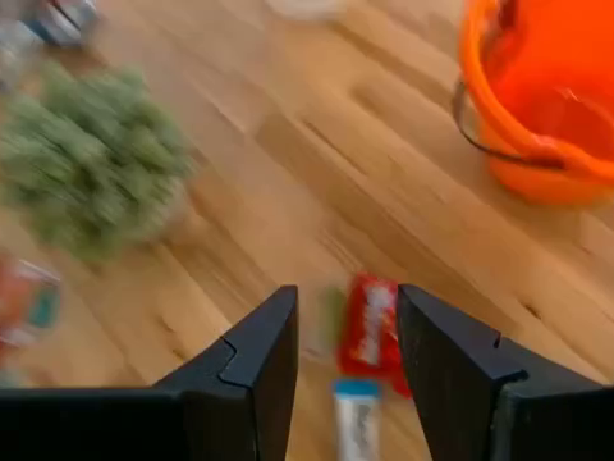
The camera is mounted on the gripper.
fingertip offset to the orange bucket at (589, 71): 20.0 cm right, 6.0 cm up, 24.4 cm forward
